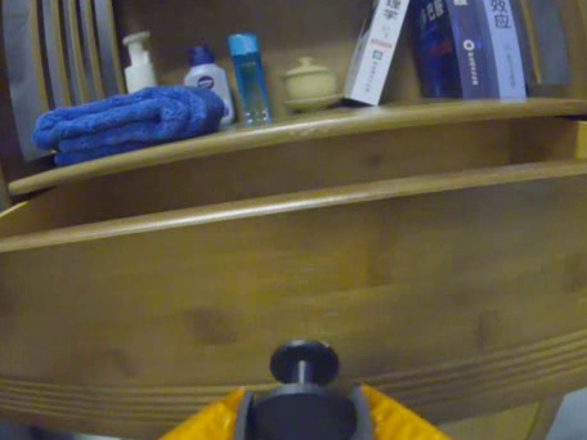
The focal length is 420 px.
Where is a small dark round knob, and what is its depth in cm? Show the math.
Position in the image: (305, 359)
Opposite edges: (270, 362), (339, 362)
Span in the image = 339 - 270 = 69 px
Real span: about 2.5 cm
Depth = focal length * real span / span in the image = 420 * 2.5 / 69 = 15.2 cm
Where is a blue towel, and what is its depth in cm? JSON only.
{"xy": [162, 115], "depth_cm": 35.0}
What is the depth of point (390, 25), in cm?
42.4
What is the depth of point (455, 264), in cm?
13.7
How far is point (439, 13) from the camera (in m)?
0.416
